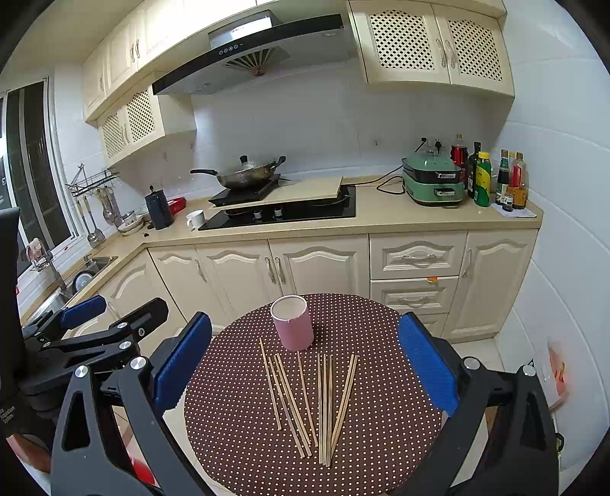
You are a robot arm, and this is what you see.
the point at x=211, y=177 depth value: 147.0 centimetres
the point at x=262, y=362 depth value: 48.9 centimetres
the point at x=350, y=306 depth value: 60.9 centimetres
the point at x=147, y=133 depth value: 105.1 centimetres
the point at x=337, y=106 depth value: 110.1 centimetres
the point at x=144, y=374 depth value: 6.5 centimetres
